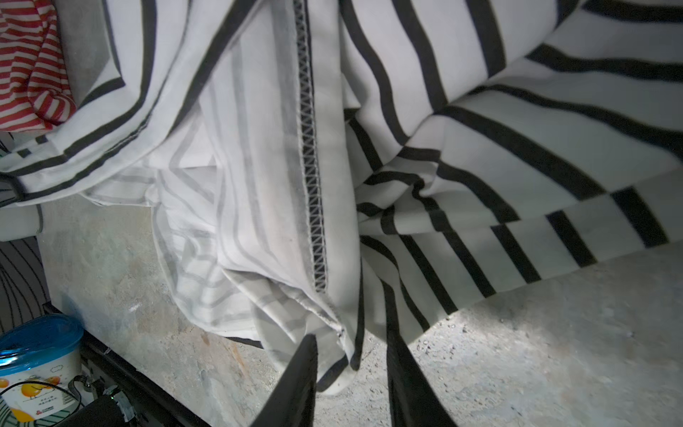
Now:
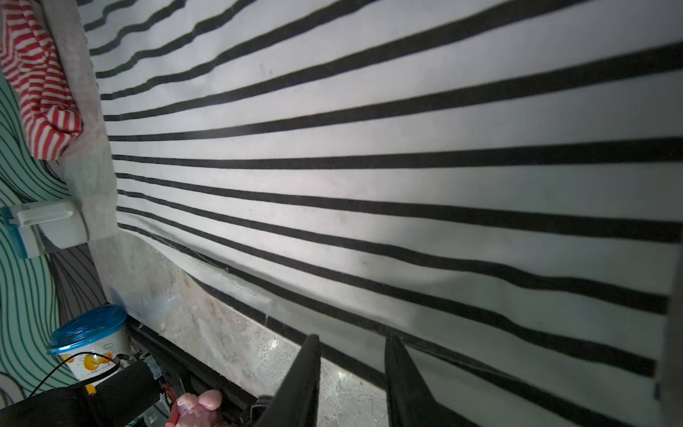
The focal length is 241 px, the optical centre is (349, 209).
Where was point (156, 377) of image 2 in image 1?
[127, 419]
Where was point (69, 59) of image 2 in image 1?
[79, 42]
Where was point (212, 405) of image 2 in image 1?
out of view
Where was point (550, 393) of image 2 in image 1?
out of view
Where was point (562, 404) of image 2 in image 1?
out of view
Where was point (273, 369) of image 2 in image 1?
out of view
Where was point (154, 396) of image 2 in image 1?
out of view
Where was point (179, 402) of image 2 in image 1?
out of view
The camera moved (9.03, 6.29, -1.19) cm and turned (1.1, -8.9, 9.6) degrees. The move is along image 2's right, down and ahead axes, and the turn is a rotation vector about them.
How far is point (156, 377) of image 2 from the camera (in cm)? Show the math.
Match in image 1: (127, 419)
Lens distortion: small, but non-square pixels can throw off triangulation
Depth ≈ 33.0 cm
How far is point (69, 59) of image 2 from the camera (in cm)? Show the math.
Match in image 1: (79, 42)
Lens distortion: small, but non-square pixels can throw off triangulation
Depth ≈ 28.3 cm
